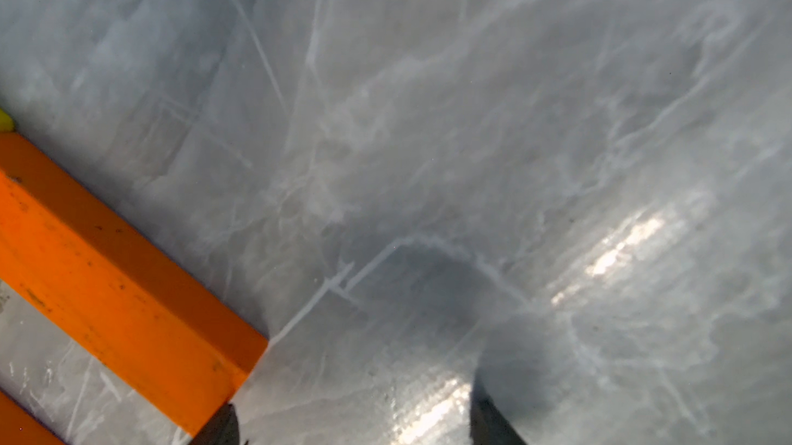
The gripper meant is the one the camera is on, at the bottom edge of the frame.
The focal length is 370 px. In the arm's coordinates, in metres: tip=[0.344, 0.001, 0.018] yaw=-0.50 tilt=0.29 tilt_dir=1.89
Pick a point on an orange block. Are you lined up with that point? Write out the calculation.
Orange block: at (46, 235)
Going straight down, the gripper lands at: (364, 401)
Offset right in the picture ≈ -0.079 m
Offset up in the picture ≈ 0.043 m
Picture right, in the arm's axes = (cos(yaw), sin(yaw)) = (cos(-0.50), sin(-0.50)) = (0.878, -0.479)
Picture up, in the arm's axes = (-sin(yaw), cos(yaw)) = (0.479, 0.878)
Move = offset right · picture right + offset up · picture up = -0.079 · (0.878, -0.479) + 0.043 · (0.479, 0.878) = (-0.049, 0.076) m
Target = tip + move = (0.344, 0.001) + (-0.049, 0.076) = (0.295, 0.077) m
Distance to move = √((-0.049)² + 0.076²) = 0.090 m
Lined up (within 0.02 m)? 0.090 ≥ 0.02, so no
